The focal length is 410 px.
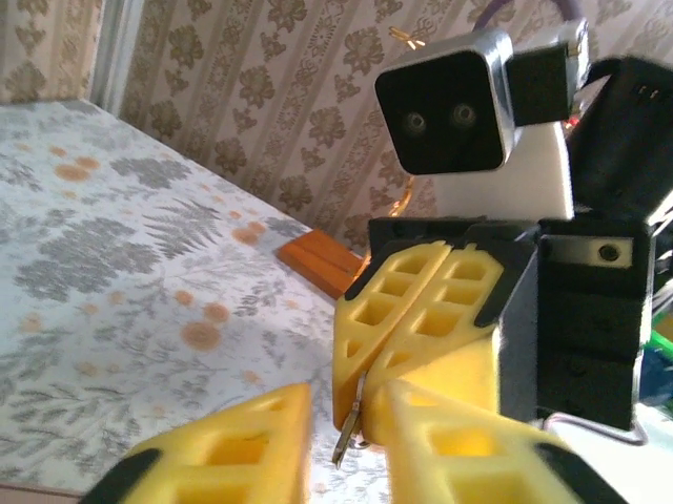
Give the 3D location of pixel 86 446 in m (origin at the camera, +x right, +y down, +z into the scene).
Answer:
(-0.180, 0.138, 0.288)

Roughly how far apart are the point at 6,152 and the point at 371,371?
60.5 centimetres

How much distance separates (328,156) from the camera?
0.728 meters

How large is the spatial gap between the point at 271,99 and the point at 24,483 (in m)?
0.619

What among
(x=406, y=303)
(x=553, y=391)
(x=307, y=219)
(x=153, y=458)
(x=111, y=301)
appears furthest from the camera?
(x=307, y=219)

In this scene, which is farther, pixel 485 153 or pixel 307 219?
pixel 307 219

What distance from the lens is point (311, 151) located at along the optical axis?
28.80 inches

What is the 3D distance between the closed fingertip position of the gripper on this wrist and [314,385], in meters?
0.359

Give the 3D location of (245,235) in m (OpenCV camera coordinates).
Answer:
(-0.140, -0.025, 0.607)

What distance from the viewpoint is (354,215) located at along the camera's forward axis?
76.0cm

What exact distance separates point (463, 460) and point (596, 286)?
0.104 metres

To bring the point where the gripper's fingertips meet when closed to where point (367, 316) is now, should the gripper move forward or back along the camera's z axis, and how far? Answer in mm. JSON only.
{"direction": "forward", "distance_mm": 32}

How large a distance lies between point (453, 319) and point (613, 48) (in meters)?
0.662

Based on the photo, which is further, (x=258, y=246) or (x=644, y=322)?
(x=258, y=246)

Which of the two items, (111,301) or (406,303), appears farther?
(111,301)

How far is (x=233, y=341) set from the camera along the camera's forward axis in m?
0.432

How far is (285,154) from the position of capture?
744 mm

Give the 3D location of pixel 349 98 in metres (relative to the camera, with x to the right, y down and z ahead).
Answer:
(0.016, -0.258, 0.683)

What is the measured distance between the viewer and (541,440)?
6.5 centimetres

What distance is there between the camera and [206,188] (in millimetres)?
667

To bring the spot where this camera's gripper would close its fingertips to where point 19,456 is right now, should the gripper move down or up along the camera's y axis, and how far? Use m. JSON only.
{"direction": "down", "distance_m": 0.099}

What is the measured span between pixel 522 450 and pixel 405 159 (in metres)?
0.112

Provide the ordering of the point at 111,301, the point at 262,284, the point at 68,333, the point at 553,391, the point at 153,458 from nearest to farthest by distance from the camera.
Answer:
the point at 153,458 → the point at 553,391 → the point at 68,333 → the point at 111,301 → the point at 262,284

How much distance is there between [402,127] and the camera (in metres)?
0.147

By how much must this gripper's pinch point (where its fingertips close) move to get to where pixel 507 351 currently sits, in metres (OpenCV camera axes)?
(0.042, -0.009, 0.012)

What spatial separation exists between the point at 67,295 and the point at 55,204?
15.3cm

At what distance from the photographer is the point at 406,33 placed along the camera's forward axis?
62.8cm
